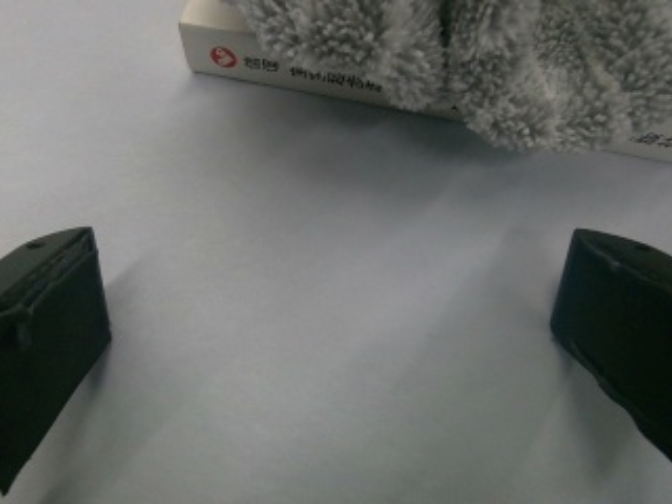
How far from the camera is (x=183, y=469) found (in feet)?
0.278

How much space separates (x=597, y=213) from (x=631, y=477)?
53mm

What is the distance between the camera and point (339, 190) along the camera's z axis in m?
0.113

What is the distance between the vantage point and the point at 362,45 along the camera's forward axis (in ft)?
0.256

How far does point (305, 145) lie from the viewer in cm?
11.8

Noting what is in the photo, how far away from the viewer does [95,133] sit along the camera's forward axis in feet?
0.377

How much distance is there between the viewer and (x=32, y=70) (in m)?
0.122

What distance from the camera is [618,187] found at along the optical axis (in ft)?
0.362

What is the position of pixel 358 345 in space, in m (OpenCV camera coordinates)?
(0.004, 0.018, 0.086)

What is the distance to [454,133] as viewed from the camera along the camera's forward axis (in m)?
0.124

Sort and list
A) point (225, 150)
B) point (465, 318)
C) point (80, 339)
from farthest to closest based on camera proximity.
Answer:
point (225, 150), point (465, 318), point (80, 339)

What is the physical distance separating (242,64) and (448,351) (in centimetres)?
9.1

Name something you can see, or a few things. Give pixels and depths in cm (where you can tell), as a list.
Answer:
- box (276, 64)
- sock (486, 53): 8.1 cm

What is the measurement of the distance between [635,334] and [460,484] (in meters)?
0.042

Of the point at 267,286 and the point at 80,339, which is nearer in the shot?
the point at 80,339

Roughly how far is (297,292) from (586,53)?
70 millimetres

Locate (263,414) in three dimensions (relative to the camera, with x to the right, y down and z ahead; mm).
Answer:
(-15, 32, 90)
